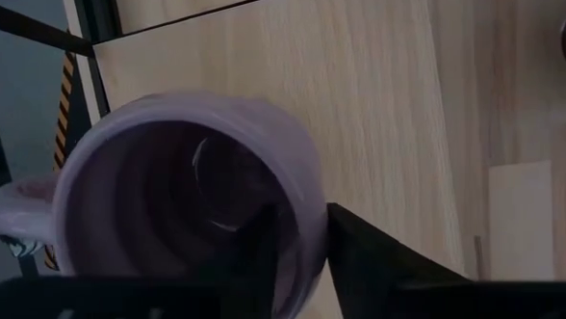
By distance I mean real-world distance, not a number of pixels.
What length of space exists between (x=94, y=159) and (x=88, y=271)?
0.04 m

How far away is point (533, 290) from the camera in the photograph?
3.5 cm

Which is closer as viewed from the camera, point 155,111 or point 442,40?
point 155,111

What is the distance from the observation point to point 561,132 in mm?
216

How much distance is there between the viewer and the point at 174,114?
0.271ft

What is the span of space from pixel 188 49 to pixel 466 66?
0.18 metres

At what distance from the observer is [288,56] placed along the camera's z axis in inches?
6.98

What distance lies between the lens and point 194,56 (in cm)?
18.1

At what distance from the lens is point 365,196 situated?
0.19 m

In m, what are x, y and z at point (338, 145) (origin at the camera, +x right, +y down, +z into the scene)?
(0.032, -0.008, 0.182)

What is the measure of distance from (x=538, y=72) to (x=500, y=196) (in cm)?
8.7

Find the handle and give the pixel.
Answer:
[22,205]

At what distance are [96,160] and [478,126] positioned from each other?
232 mm

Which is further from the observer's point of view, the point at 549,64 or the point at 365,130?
the point at 549,64

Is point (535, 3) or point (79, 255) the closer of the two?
point (79, 255)

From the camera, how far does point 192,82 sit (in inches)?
7.19

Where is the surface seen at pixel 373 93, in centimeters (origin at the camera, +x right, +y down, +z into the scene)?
(5.1, -3.7, 17.7)

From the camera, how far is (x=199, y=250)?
5.37 inches
